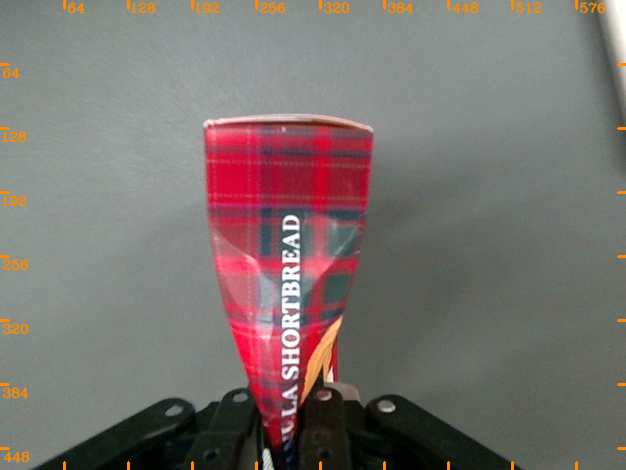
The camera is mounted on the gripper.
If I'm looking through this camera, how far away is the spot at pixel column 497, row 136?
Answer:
26.9 centimeters.
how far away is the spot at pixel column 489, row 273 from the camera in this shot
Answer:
28.9 centimeters.
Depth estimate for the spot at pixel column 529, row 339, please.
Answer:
30.2 centimeters.
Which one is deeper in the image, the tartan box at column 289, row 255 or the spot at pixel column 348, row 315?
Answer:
The spot at pixel column 348, row 315.
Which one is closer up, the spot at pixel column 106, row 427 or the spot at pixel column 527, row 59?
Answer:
The spot at pixel column 527, row 59.
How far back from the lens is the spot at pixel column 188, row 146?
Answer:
26.1 centimeters.
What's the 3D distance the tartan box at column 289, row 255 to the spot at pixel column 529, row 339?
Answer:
27.9 centimeters.
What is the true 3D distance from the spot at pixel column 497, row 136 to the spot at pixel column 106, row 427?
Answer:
37.3 centimeters.
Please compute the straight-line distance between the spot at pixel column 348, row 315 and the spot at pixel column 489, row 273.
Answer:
11.3 centimeters.
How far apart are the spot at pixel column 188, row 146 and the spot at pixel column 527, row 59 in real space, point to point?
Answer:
24.1 centimeters.
